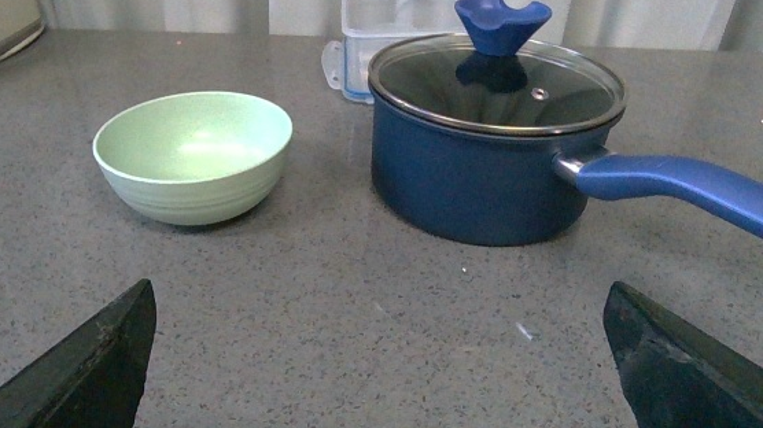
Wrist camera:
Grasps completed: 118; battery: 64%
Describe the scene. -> A pale green bowl and a blue pot with a glass lid sit on a speckled grey-brown surface. A clear plastic container stands behind the pot, in front of a white backdrop. Two dark gripper fingers show at the lower corners.
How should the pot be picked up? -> Grip its long handle firmly and keep it level.
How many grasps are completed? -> 118 grasps.
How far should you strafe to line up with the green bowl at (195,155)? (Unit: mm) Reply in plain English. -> Best guess: 109 mm left.
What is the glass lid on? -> The blue pot.
